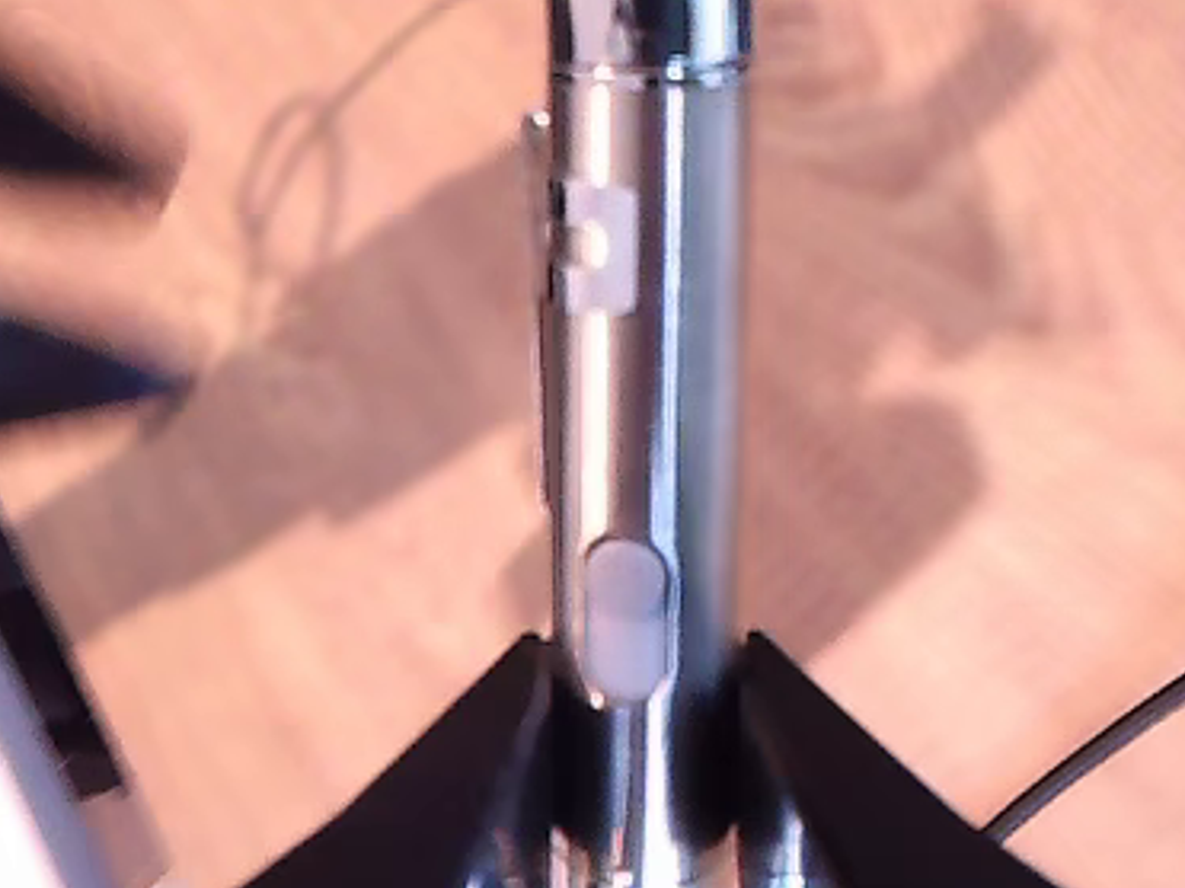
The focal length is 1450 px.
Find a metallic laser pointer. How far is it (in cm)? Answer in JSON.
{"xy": [637, 142], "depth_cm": 10.5}
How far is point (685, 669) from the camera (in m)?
0.12
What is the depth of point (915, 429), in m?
0.33
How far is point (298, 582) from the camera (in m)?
0.41
